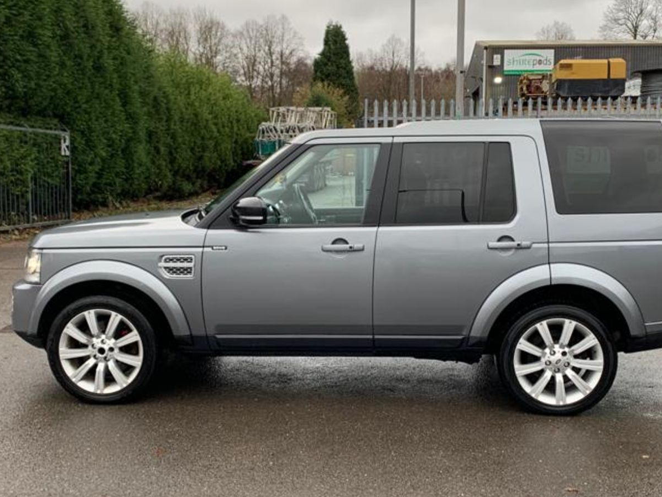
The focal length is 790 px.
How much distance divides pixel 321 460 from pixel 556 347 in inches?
67.5

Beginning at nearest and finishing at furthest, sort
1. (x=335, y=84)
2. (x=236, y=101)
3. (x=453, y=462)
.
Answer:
(x=453, y=462) < (x=236, y=101) < (x=335, y=84)

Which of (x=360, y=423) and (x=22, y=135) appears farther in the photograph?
(x=22, y=135)

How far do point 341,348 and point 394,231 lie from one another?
2.77 feet

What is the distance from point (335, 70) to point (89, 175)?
4756 centimetres

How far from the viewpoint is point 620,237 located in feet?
16.2

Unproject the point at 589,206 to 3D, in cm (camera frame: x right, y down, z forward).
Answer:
(166, -27, 502)

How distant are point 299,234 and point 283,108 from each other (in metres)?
32.4

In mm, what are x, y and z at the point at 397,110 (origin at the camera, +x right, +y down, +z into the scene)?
(1198, -2452, 14176)

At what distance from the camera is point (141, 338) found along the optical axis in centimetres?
531

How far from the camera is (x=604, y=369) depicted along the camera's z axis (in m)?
5.00

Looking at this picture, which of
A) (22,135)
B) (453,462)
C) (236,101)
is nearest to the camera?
(453,462)

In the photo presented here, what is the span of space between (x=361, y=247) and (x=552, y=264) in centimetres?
121

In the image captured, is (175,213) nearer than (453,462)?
No

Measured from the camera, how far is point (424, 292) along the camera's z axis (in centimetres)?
501

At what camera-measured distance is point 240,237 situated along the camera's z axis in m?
5.17

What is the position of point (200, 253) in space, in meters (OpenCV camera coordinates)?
(-0.84, 0.03, 5.19)

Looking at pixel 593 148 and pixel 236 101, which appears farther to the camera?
pixel 236 101

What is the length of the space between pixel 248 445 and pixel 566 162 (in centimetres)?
267

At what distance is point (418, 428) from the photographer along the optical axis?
4.92 m

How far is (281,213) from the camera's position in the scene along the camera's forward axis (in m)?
5.23

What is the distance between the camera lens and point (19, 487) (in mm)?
4059

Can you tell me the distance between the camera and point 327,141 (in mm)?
5260
